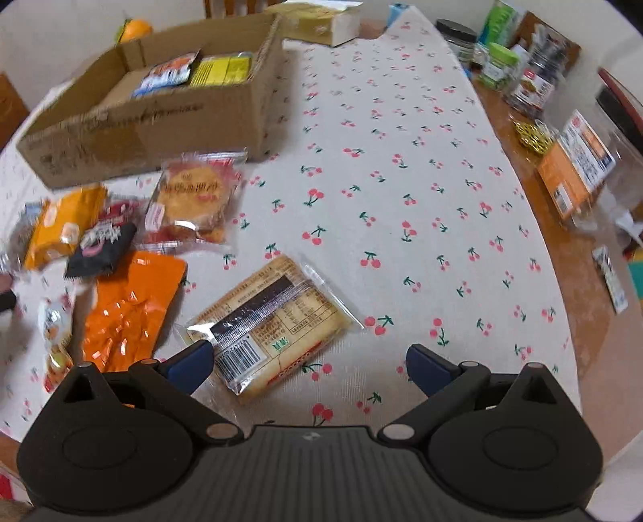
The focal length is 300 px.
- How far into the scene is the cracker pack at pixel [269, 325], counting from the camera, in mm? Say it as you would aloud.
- one hundred fifty-nine millimetres
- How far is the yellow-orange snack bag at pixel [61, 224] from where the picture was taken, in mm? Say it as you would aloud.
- one hundred seventy-four millimetres
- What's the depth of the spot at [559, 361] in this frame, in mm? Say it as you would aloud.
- one hundred sixty-seven millimetres
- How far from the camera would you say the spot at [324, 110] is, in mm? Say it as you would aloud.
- two hundred seventy-two millimetres
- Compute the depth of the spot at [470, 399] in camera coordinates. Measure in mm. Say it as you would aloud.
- sixty-eight millimetres
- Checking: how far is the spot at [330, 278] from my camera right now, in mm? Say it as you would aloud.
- one hundred ninety-two millimetres
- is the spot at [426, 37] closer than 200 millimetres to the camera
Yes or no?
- no
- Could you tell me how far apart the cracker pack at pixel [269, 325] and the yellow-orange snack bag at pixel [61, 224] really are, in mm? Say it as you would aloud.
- one hundred ninety-two millimetres
